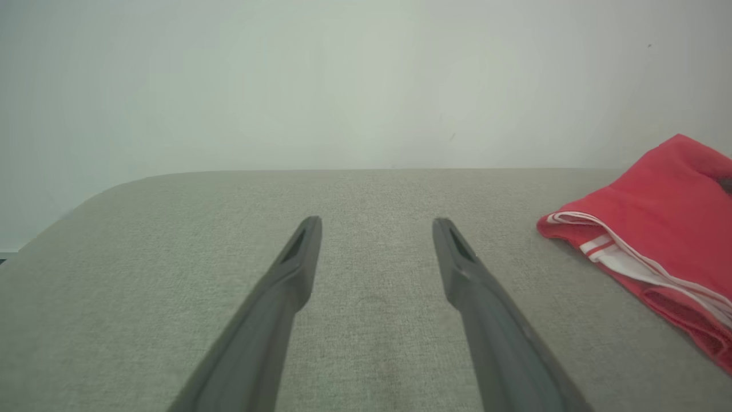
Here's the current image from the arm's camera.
- Tell me which of pixel (298, 255) and the pale wall at (343, 86) sits nearer to the lens.
- pixel (298, 255)
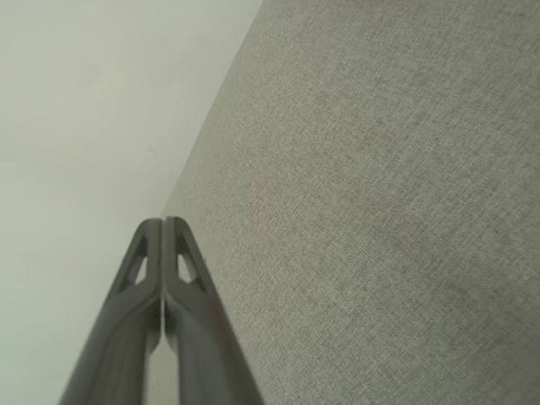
- Tell me which of pixel (302, 337) and pixel (422, 262) sits nearer to the lens.
- pixel (422, 262)
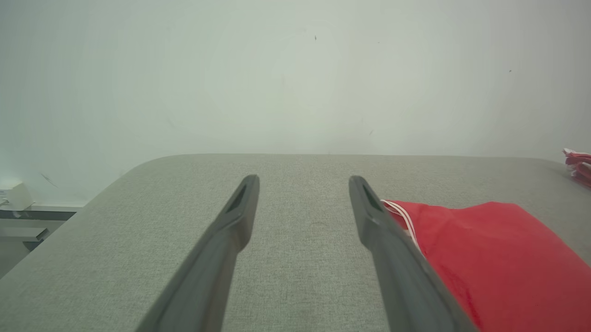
- Tell me which of pixel (206, 119) and the red garment at (498, 258) sits nearer to the lens.
- the red garment at (498, 258)
